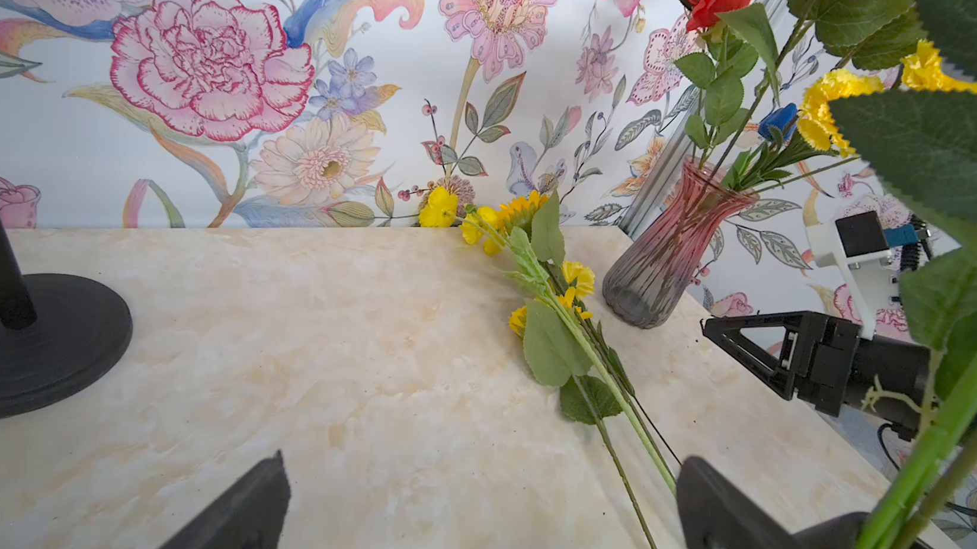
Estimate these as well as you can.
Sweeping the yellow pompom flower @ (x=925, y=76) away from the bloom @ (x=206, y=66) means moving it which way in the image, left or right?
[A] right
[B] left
[A]
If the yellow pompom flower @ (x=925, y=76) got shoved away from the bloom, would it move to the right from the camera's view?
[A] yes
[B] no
[A]
